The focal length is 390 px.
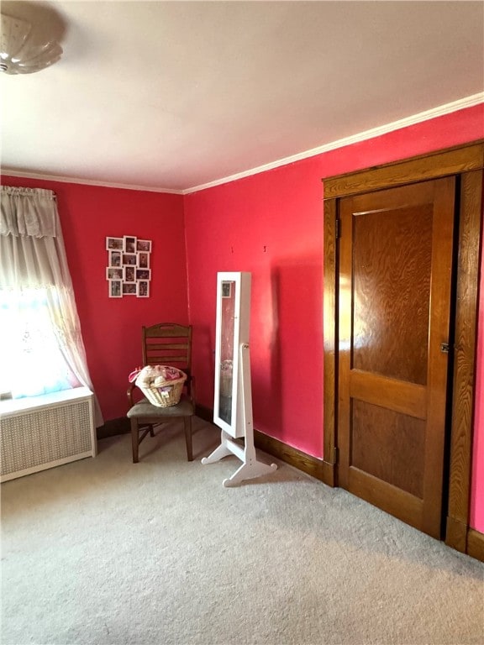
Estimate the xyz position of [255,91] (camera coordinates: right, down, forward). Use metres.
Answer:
(0.06, -1.00, 1.70)

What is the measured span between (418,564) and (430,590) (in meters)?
0.16

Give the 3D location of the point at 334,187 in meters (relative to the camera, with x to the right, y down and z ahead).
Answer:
(0.58, -0.85, 2.47)

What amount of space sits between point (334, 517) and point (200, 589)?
927 mm

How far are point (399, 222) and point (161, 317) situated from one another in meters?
2.46

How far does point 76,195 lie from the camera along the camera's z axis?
130 inches

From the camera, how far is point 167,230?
12.6 ft

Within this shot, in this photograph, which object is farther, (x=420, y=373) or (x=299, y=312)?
(x=299, y=312)

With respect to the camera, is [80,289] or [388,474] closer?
[388,474]

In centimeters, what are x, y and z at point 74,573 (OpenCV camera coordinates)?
(-86, 128, 201)

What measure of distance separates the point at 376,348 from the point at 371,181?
98 cm

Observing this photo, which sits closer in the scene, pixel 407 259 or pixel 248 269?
pixel 407 259

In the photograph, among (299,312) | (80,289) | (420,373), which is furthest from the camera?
(80,289)

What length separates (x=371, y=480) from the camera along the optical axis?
2498 millimetres

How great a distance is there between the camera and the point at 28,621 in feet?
5.73

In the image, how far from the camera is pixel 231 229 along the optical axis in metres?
3.38

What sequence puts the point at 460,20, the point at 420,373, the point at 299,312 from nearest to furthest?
the point at 460,20, the point at 420,373, the point at 299,312

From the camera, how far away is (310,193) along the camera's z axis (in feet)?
8.76

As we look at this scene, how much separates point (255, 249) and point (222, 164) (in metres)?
0.69

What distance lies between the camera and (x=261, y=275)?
312 centimetres

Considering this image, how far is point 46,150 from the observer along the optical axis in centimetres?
251

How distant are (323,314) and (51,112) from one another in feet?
6.29

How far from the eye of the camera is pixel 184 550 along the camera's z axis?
7.07 feet
